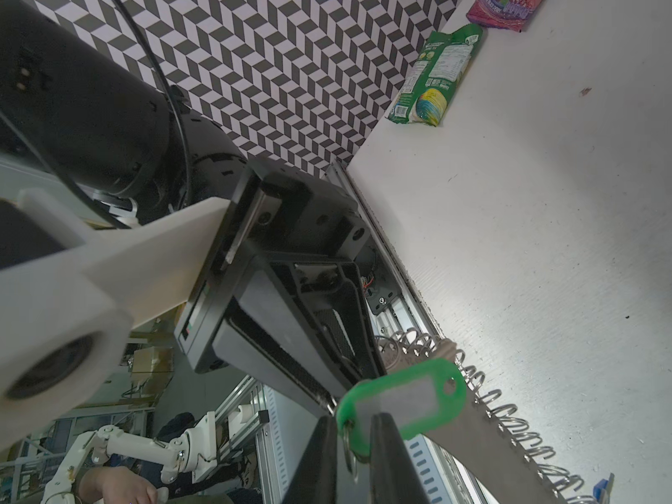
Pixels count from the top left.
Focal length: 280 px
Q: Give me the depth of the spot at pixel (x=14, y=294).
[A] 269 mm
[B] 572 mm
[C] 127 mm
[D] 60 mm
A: [D] 60 mm
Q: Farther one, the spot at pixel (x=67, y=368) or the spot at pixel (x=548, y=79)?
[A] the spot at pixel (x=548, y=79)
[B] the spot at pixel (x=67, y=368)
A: [A] the spot at pixel (x=548, y=79)
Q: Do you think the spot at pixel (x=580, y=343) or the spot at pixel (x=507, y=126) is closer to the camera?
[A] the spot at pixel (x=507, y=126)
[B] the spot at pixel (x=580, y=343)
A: [B] the spot at pixel (x=580, y=343)
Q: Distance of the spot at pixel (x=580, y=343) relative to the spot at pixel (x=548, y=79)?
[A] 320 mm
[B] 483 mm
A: [A] 320 mm
